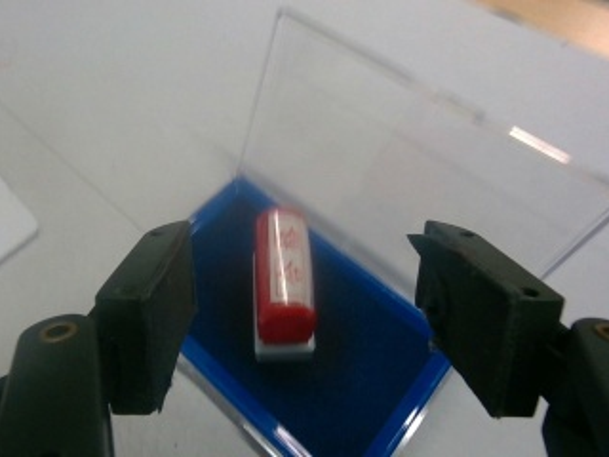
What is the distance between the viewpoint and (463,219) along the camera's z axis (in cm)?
22.9

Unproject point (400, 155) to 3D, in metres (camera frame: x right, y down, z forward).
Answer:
(0.056, -0.043, 0.248)

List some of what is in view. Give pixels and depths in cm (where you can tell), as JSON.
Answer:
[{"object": "clear lid", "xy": [398, 151]}, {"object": "blue-lined case", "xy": [343, 372], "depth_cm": 17.2}]

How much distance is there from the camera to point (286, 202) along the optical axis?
227 mm

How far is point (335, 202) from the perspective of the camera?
9.00 inches

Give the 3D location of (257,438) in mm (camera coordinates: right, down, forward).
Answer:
(-20, 87, 170)

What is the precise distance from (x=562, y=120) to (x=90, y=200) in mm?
288

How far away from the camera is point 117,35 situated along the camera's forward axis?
0.951 feet

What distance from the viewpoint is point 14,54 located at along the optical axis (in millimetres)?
275

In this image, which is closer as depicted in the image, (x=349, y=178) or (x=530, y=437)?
(x=530, y=437)

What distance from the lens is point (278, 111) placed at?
26.0cm

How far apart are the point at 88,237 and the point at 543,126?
27.5 cm

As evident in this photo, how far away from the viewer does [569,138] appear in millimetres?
263

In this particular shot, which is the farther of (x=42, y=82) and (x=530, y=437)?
(x=42, y=82)

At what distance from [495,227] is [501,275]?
0.163m

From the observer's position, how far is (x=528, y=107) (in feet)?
0.899

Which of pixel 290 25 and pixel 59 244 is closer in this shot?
pixel 59 244

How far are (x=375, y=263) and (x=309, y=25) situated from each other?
0.191 meters
